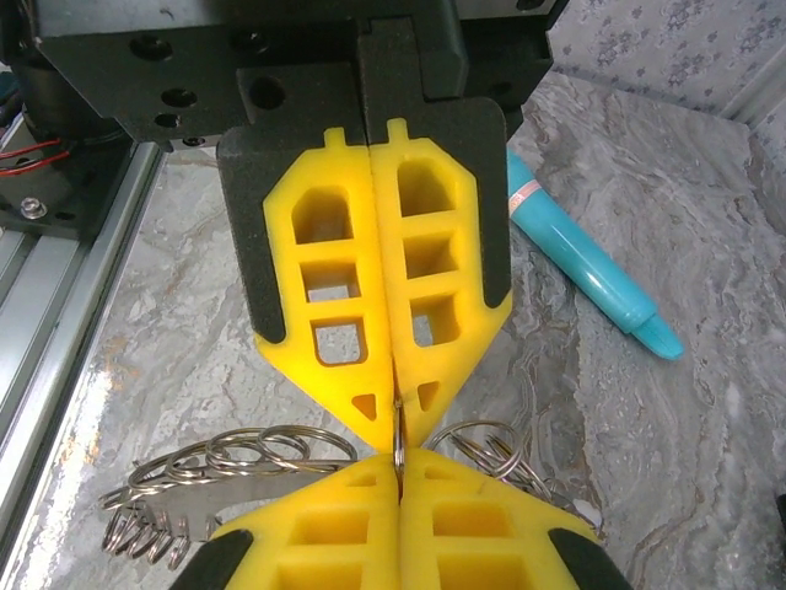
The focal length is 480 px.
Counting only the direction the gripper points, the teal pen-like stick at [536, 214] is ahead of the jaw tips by 30.5 cm.
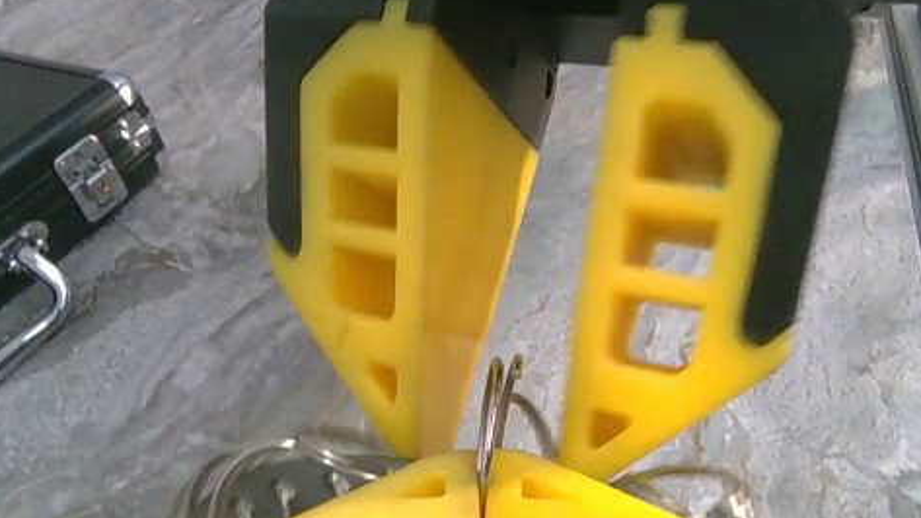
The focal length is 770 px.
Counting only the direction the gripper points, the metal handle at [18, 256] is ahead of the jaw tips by 24.0 cm.
